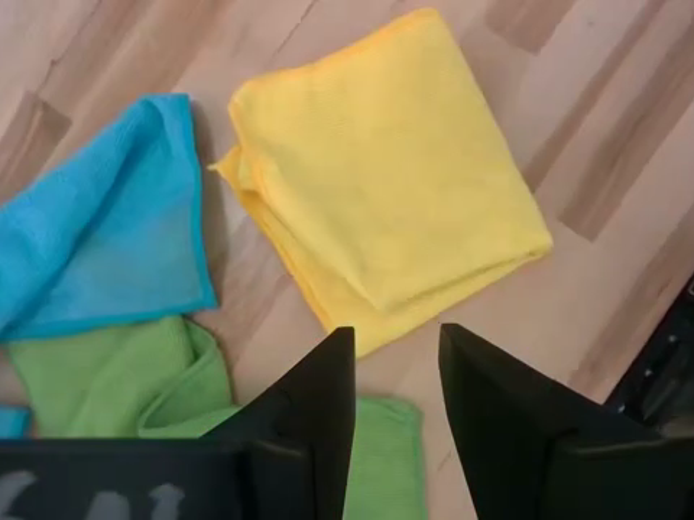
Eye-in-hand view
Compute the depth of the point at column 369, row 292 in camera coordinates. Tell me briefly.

The estimated depth of the point at column 369, row 292 from the camera is 9.7in.

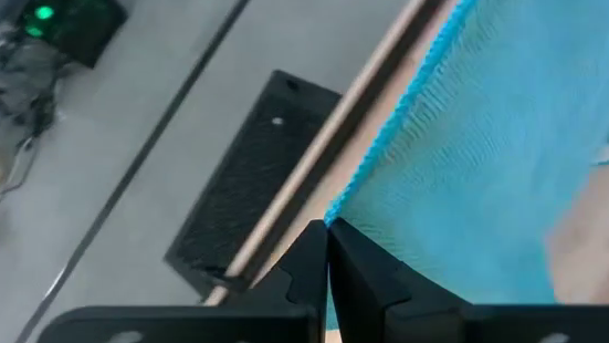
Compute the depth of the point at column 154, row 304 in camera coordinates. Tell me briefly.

The estimated depth of the point at column 154, row 304 from the camera is 64.4in.

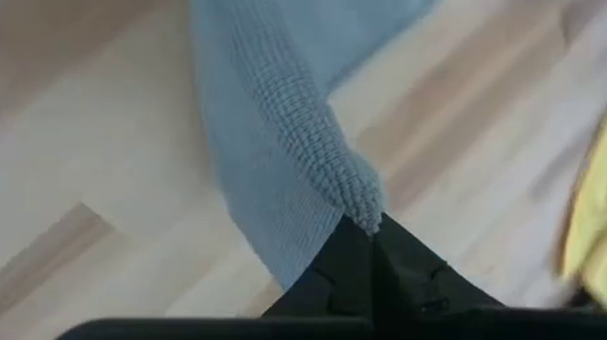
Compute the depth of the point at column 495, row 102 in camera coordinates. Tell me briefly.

The estimated depth of the point at column 495, row 102 from the camera is 13.2in.

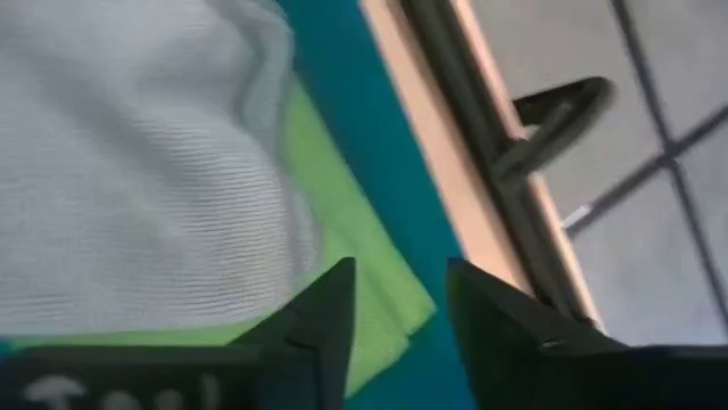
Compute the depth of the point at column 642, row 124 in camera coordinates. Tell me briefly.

The estimated depth of the point at column 642, row 124 from the camera is 57.7in.

